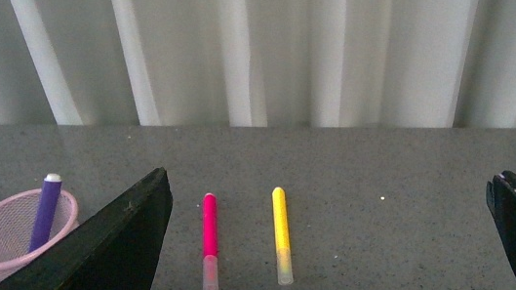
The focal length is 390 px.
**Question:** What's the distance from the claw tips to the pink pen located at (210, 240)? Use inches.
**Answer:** about 14.7 inches

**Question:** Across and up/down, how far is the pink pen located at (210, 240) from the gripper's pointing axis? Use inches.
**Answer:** left: 3.9 inches, then down: 11.3 inches

